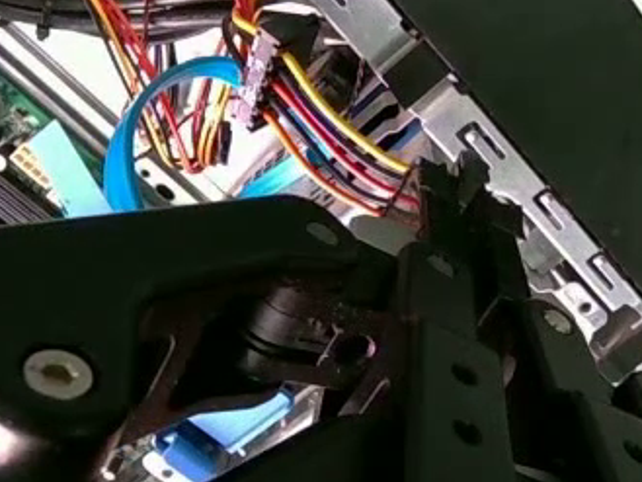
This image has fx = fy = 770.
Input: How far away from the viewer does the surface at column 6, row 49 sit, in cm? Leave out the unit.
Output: 33.4
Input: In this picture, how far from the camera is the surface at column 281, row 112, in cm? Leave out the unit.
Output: 16.5
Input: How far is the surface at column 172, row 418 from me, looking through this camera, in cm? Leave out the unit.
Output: 10.3
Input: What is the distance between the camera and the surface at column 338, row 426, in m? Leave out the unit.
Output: 0.086
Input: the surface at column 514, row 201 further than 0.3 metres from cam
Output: no
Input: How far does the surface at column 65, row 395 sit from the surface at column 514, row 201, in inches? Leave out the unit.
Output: 5.0
